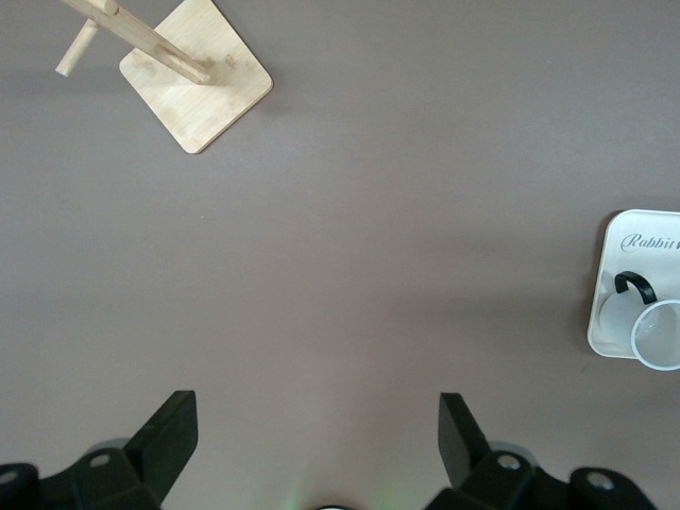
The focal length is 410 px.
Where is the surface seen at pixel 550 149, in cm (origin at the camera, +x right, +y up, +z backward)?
(29.2, 15.5, -57.6)

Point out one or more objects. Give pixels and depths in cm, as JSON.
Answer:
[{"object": "table", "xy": [318, 426], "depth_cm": 66.4}]

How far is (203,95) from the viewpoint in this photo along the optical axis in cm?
57.4

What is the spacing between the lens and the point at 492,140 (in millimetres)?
577

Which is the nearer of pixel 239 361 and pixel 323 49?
pixel 323 49

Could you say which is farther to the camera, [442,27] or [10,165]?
[10,165]

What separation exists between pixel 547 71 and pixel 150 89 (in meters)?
0.552

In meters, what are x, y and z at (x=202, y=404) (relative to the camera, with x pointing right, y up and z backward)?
(-0.229, -0.236, -0.667)

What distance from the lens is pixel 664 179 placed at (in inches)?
22.65

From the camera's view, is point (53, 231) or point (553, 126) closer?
point (553, 126)

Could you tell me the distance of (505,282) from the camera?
61.0cm

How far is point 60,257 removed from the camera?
636mm

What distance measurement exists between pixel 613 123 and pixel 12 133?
34.17 inches

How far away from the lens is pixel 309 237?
613mm

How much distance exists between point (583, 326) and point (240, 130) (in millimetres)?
586

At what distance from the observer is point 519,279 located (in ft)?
1.997

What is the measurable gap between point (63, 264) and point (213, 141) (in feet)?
1.012

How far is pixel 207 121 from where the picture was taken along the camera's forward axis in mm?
580
